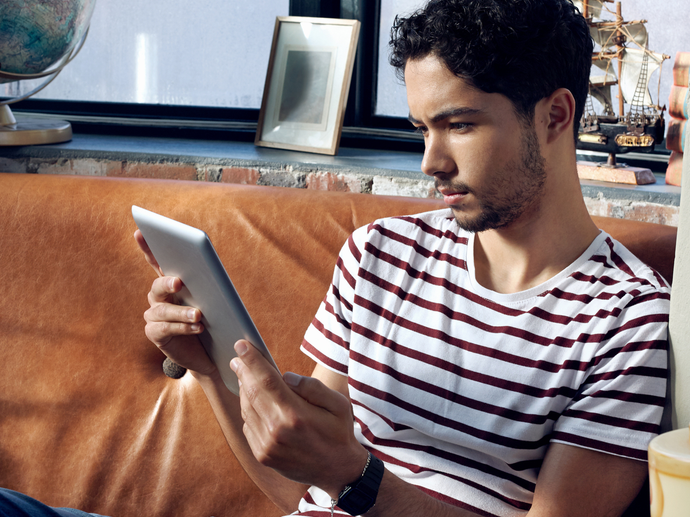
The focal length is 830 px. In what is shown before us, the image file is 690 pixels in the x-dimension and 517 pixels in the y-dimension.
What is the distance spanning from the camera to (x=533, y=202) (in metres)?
1.09

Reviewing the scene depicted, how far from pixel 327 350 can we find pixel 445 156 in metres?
0.32

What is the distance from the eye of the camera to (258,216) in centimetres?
137

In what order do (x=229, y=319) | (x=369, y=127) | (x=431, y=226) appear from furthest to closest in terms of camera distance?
(x=369, y=127)
(x=431, y=226)
(x=229, y=319)

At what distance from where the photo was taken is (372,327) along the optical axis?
1135mm

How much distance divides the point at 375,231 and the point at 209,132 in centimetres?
88

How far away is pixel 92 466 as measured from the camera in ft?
4.45

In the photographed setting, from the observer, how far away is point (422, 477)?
3.41 feet

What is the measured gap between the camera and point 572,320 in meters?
1.00

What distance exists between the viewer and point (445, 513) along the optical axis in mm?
907

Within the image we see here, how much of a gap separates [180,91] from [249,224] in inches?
30.2

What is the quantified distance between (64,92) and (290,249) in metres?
0.99

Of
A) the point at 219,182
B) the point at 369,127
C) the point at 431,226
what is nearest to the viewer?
the point at 431,226

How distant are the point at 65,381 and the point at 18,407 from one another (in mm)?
93

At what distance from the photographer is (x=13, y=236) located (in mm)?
1412

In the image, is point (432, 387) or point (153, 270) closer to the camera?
point (432, 387)

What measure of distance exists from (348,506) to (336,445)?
73mm

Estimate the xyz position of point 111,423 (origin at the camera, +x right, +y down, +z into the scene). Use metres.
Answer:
(-0.39, 0.27, 1.37)

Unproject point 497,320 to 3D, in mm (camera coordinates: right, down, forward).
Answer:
(191, 78, 1050)

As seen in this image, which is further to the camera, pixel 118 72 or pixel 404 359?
pixel 118 72

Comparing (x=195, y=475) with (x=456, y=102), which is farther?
(x=195, y=475)

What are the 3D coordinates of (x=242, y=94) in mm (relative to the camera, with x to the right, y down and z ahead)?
(-247, -392, 2002)

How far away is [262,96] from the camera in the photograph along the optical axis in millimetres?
1868
